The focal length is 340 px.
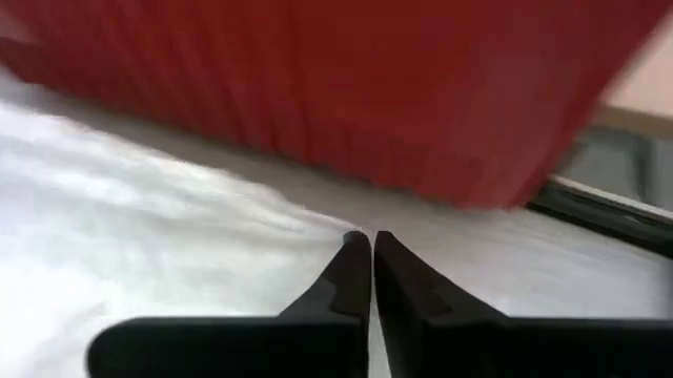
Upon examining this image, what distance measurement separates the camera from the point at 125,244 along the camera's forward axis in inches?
10.15

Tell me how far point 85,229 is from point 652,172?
490mm

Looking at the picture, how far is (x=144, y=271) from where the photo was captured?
0.808ft

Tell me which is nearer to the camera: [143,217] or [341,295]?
[341,295]

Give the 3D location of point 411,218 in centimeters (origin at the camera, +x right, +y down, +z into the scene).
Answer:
(5.8, 2.3, 27.1)

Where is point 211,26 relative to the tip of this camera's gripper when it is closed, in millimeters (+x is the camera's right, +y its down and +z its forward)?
(-74, -100, 59)

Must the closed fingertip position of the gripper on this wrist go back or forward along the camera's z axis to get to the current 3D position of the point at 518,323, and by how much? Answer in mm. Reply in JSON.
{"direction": "back", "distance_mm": 70}

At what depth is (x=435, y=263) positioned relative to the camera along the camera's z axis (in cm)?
24.9

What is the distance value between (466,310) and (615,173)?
1.105 feet

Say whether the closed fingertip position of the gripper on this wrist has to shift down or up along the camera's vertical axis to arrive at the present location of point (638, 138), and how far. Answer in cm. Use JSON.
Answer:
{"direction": "up", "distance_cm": 7.1}

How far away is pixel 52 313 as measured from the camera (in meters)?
0.23

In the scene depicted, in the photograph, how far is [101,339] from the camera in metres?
0.04

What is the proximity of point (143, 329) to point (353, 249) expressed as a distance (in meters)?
0.06

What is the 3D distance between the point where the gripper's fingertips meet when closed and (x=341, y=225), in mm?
159

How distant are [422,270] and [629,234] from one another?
26.8 cm

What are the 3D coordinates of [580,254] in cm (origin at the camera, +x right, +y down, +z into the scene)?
(18.2, 4.8, 25.3)

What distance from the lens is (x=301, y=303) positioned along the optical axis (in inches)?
2.50

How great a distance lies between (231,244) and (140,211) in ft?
0.28

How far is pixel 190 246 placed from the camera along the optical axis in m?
0.26

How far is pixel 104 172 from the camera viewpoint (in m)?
0.29

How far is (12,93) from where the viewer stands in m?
0.35

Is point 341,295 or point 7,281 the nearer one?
point 341,295

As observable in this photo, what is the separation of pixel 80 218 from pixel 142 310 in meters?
0.10

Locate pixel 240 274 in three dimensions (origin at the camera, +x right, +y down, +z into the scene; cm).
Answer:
(-7.2, 6.1, 24.6)

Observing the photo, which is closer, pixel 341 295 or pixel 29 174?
pixel 341 295
